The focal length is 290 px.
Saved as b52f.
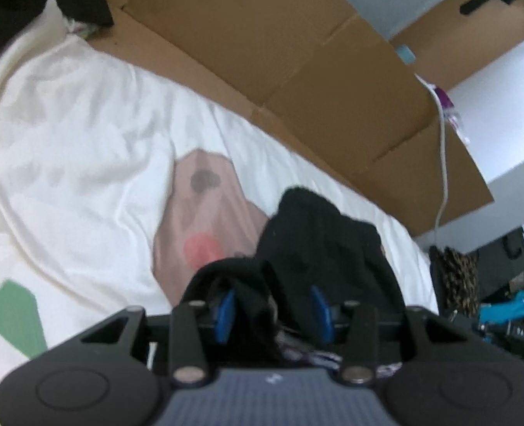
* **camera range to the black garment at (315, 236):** 27.6 cm
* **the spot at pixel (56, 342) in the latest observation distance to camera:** 12.9 cm
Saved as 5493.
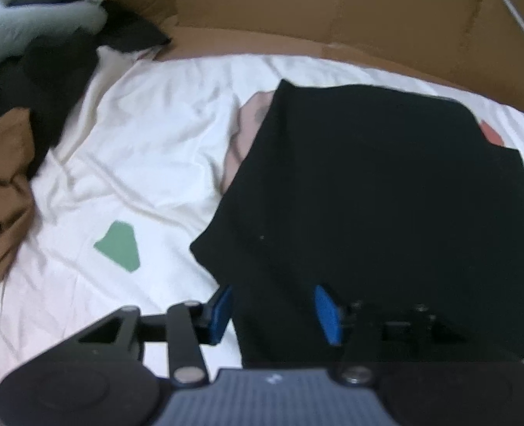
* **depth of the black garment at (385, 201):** 21.9 cm
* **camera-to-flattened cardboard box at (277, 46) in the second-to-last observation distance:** 37.5 cm
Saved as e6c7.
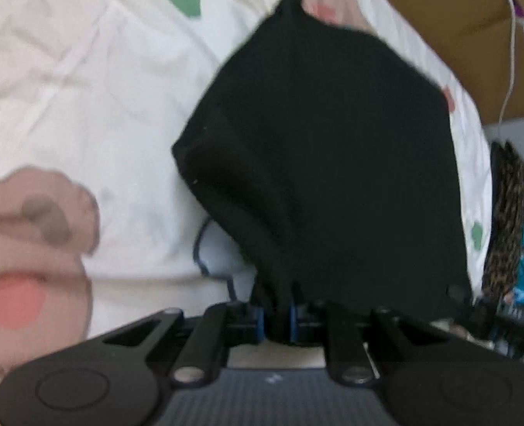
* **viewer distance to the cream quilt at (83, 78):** 13.3 cm
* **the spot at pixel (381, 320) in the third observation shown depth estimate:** 8.4 cm
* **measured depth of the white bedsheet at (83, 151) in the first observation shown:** 19.5 cm
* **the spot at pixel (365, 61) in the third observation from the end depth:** 36.8 cm
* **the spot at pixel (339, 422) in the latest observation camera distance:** 4.2 cm
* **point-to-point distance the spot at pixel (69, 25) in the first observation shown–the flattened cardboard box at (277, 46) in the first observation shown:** 28.7 cm
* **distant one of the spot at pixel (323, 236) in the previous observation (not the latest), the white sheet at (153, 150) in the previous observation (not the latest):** the white sheet at (153, 150) in the previous observation (not the latest)
